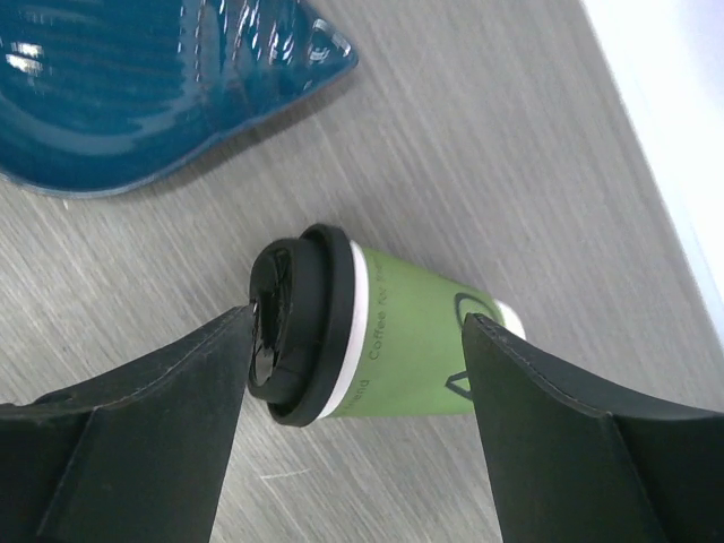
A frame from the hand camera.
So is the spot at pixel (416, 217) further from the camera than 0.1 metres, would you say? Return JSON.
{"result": true}
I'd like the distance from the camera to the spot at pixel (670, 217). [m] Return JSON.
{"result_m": 0.319}
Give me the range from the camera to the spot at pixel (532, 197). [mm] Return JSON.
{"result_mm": 283}
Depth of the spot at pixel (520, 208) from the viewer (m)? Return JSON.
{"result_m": 0.282}
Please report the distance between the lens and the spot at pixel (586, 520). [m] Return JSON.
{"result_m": 0.073}
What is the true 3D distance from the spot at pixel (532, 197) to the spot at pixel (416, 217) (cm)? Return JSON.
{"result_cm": 8.1}
